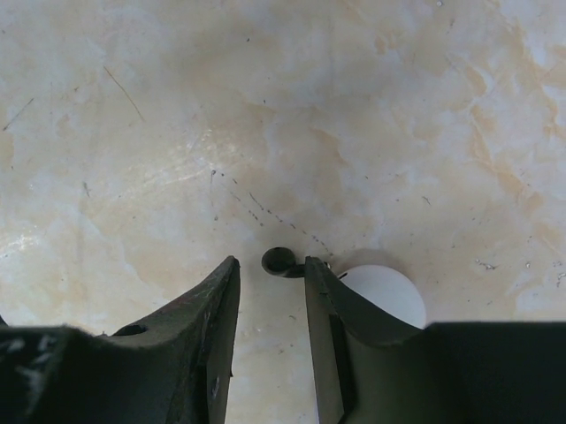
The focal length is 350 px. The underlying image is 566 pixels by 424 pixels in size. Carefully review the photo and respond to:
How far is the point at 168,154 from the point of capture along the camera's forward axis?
0.15m

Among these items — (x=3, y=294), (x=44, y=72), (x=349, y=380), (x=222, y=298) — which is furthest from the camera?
(x=3, y=294)

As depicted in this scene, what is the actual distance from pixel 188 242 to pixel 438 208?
11.8 centimetres

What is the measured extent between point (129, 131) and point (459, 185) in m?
0.15

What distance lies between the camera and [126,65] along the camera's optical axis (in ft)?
0.48

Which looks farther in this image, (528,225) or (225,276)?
(528,225)

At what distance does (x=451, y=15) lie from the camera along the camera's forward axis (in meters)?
0.14

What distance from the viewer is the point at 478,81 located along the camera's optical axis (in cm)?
15.1

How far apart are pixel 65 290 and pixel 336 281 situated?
13.6 cm

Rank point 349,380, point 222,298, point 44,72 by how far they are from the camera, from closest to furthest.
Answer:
point 349,380 → point 222,298 → point 44,72

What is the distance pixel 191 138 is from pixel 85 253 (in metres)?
0.07

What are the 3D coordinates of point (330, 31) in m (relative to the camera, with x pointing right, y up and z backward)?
(0.020, 0.077, -0.145)

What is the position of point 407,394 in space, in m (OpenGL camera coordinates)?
(0.016, -0.023, -0.043)

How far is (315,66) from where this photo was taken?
0.485ft

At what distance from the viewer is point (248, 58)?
0.15 m

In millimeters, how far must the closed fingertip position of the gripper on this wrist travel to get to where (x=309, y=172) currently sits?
43

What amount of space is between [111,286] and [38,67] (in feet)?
0.33

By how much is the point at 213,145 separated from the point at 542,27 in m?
0.15

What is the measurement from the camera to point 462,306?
174mm

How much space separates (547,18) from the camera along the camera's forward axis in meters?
0.15

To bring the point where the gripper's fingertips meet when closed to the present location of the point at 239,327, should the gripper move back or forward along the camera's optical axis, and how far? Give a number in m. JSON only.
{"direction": "forward", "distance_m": 0.024}

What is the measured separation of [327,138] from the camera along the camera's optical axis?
6.08 inches

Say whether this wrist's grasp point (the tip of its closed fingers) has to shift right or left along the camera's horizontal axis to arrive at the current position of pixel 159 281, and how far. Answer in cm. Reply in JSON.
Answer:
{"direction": "left", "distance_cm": 5.6}

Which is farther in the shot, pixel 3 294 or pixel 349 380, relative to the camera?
pixel 3 294

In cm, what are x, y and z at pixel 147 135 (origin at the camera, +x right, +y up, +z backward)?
(-6.0, 3.5, -15.2)

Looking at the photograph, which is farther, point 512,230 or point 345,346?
point 512,230

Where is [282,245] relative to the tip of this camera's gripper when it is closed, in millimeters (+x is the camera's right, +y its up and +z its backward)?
(4, 6, -15)
